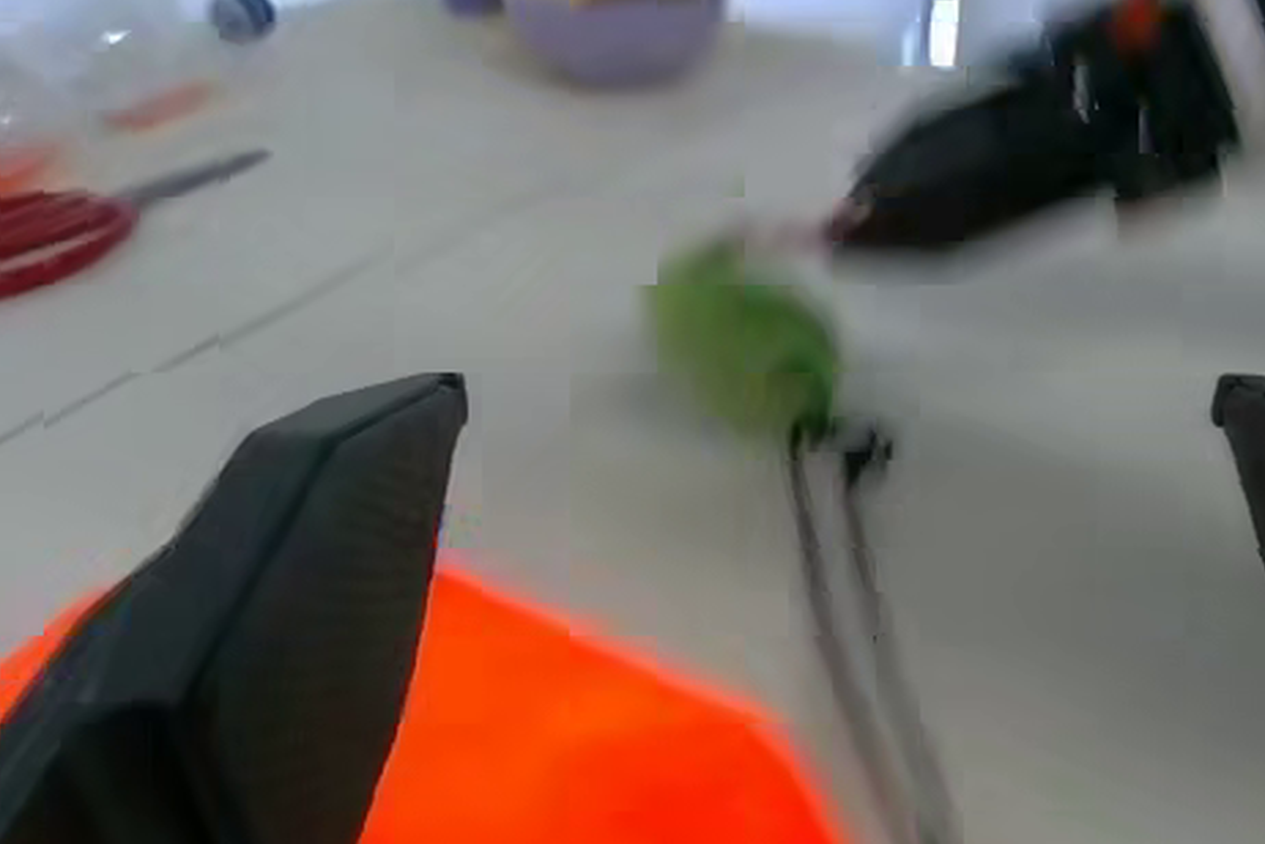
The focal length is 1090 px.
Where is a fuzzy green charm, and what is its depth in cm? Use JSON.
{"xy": [740, 335], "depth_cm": 29.7}
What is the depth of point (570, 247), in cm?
42.1
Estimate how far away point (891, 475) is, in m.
0.288
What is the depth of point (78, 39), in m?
0.491
